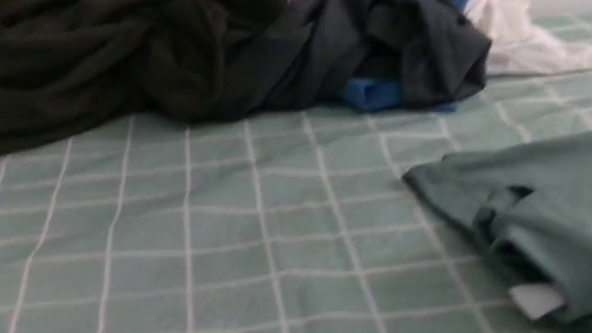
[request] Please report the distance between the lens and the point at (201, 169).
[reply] Around 528 mm.
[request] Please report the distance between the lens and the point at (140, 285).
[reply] Around 399 mm.
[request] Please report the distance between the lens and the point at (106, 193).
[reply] Around 503 mm.
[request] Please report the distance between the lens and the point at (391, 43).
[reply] Around 612 mm.
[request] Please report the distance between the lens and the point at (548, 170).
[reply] Around 486 mm.
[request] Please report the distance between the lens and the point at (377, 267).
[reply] Around 405 mm.
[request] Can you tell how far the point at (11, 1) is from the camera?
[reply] Looks like 671 mm.
